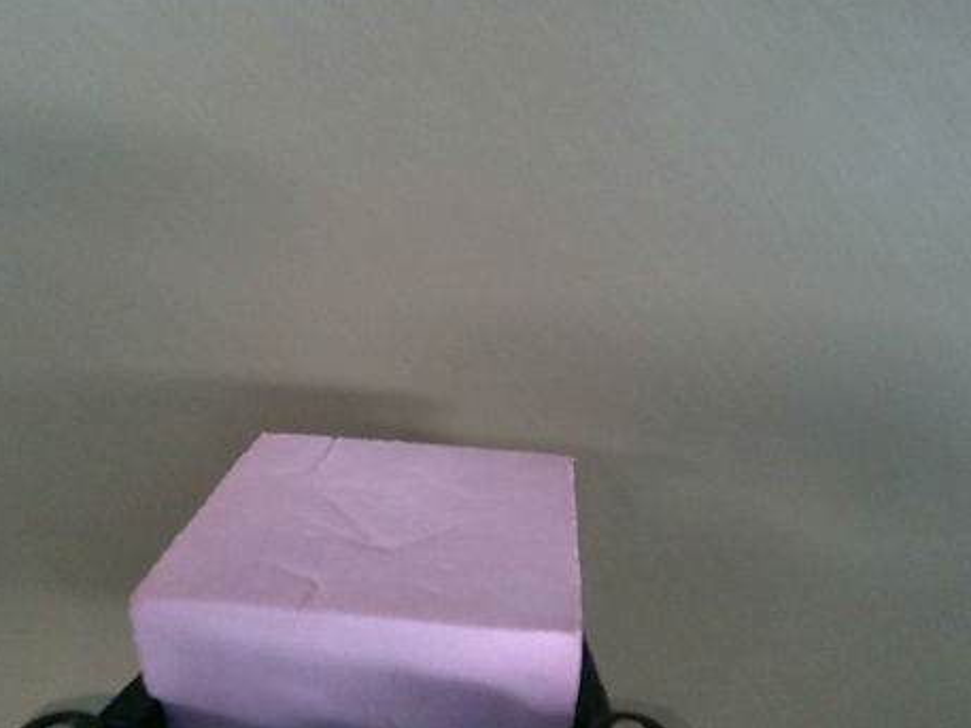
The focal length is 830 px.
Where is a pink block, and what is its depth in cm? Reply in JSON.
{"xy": [355, 627], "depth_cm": 11.4}
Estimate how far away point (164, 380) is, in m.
0.218
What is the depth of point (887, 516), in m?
0.226
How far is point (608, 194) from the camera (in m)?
0.203
